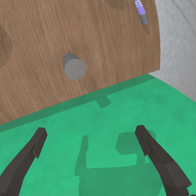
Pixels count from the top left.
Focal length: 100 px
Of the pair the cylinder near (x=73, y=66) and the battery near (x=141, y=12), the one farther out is the battery.
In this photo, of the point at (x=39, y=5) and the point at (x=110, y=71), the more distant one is the point at (x=110, y=71).
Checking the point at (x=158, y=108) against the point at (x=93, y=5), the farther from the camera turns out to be the point at (x=158, y=108).
